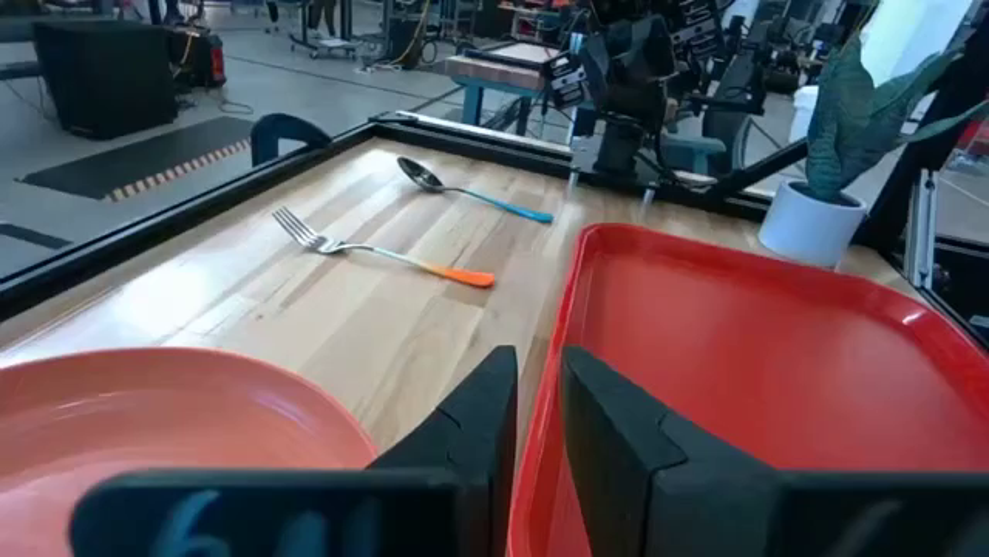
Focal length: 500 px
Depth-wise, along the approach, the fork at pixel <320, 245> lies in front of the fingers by 34.5 centimetres.
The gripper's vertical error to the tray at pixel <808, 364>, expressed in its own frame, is 14.5 centimetres down.
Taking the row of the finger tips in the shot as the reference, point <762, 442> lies below it.
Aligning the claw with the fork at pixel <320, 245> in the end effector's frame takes 17.4 centimetres left and 6.8 centimetres down.
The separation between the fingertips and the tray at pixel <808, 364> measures 38.6 centimetres.
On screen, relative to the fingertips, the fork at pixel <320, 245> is higher.
